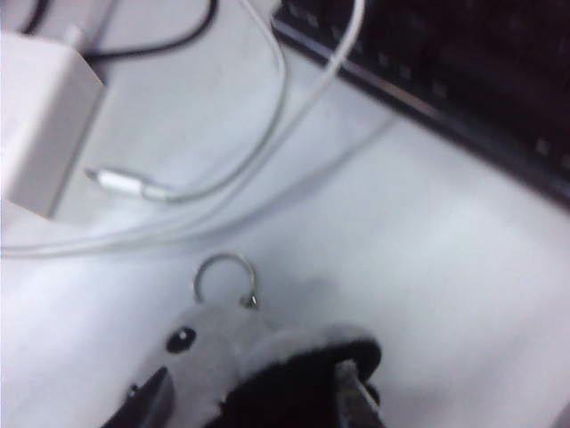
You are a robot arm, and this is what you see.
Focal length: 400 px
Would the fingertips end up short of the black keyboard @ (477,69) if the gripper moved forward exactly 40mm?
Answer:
Yes.
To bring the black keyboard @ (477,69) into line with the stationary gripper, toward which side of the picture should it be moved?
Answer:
Left.
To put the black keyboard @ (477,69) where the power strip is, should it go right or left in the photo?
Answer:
Left.
